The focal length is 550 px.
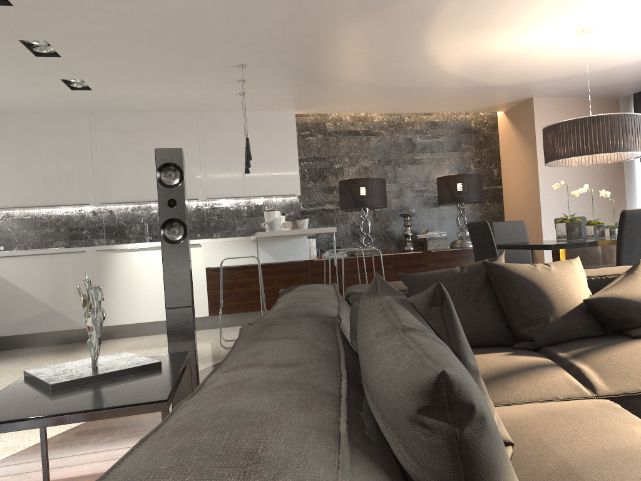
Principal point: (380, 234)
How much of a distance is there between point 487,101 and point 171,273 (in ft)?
18.5

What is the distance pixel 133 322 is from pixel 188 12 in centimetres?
351

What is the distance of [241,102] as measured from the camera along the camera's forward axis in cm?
616

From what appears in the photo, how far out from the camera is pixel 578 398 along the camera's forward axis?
1.61 meters

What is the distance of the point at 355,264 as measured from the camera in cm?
650

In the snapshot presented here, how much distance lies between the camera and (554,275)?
2.27 meters

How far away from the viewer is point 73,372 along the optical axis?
4.95 ft

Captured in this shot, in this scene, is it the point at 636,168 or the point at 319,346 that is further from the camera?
the point at 636,168

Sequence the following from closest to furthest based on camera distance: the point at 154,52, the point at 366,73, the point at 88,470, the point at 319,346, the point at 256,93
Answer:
the point at 319,346 → the point at 88,470 → the point at 154,52 → the point at 366,73 → the point at 256,93

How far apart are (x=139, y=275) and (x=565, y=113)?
214 inches

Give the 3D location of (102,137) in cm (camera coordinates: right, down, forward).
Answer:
(-312, -109, 616)

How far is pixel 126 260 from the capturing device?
5.87m

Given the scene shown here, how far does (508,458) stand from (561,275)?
5.04ft

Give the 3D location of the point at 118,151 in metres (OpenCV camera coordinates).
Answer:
(-2.95, -0.94, 6.20)

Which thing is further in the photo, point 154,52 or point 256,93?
point 256,93

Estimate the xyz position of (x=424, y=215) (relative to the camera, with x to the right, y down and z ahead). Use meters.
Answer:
(0.58, -0.27, 7.47)

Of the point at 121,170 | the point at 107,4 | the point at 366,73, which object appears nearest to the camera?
the point at 107,4

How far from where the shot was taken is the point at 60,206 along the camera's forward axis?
238 inches

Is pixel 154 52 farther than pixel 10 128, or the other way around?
pixel 10 128

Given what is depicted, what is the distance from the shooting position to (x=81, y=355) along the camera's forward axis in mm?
5032

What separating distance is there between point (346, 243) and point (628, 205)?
3765mm

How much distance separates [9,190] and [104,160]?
100cm

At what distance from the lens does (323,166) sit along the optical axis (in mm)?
7138
